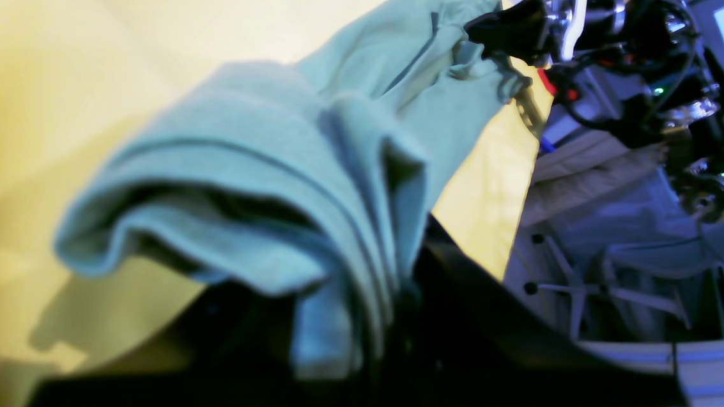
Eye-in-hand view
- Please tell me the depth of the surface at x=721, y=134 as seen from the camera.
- 38.6 centimetres
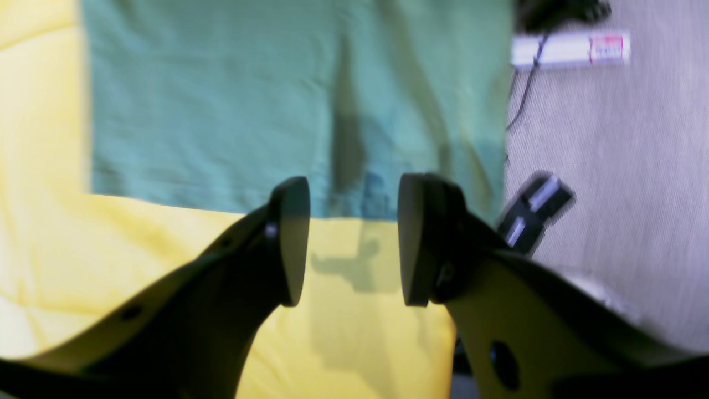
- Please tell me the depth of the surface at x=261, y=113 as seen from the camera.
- 20.5 centimetres
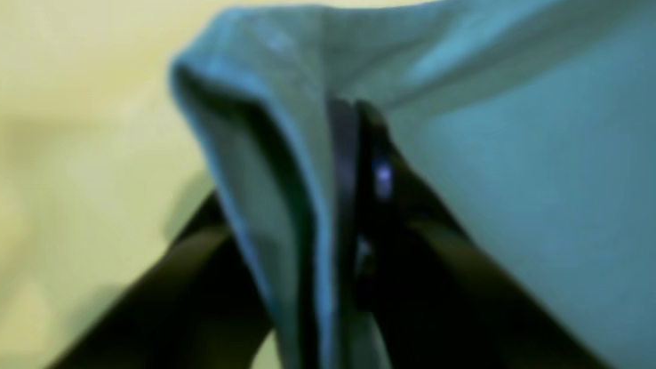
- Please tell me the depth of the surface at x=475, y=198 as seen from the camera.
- 18.2 centimetres
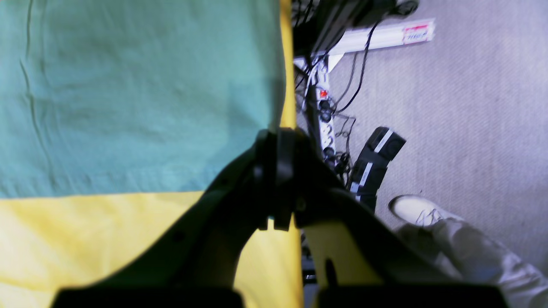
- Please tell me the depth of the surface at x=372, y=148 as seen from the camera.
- 93.5 centimetres
